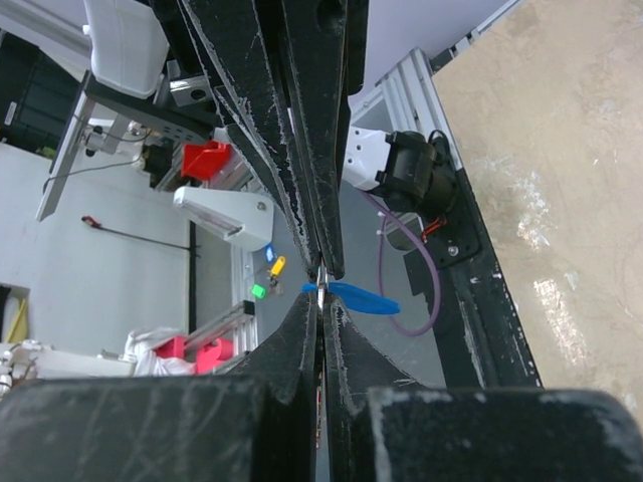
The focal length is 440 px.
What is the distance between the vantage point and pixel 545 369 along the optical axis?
18.37 inches

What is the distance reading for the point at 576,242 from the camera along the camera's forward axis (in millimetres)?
479

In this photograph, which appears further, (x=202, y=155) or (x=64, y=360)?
(x=202, y=155)

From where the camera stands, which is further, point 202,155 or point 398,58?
point 202,155

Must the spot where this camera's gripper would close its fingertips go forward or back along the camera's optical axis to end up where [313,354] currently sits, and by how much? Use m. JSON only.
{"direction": "back", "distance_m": 0.054}

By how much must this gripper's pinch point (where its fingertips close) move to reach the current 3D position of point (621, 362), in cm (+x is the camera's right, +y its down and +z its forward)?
(29.3, 9.0, 26.9)

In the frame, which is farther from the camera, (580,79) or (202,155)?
(202,155)

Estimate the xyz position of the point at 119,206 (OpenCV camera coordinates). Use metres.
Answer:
(-1.328, -0.227, 2.865)

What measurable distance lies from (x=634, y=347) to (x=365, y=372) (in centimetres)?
44.8

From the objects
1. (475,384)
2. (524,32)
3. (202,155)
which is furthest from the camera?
(202,155)

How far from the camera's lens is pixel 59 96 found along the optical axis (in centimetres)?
260.6

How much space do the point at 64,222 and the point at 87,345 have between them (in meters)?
0.752

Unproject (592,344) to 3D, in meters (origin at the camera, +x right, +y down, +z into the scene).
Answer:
(0.277, 0.106, 0.439)

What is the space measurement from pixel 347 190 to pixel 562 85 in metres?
0.369

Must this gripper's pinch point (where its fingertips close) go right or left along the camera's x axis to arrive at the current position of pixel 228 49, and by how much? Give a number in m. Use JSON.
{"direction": "left", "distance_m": 0.025}

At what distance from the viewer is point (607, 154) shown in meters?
0.479

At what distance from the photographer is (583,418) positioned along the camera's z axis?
0.106ft

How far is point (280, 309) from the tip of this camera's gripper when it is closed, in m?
0.706

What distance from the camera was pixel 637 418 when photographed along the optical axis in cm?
39.5

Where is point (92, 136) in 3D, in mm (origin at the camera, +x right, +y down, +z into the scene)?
(-585, -268, 1118)

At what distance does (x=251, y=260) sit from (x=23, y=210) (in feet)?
6.898

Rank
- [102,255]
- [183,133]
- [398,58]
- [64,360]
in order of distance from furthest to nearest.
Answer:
[102,255], [64,360], [398,58], [183,133]

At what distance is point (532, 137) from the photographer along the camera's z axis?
552mm

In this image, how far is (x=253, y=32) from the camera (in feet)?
0.391

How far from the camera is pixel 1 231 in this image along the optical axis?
2.295 meters

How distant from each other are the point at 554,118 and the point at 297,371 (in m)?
0.572

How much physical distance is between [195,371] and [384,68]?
785 mm
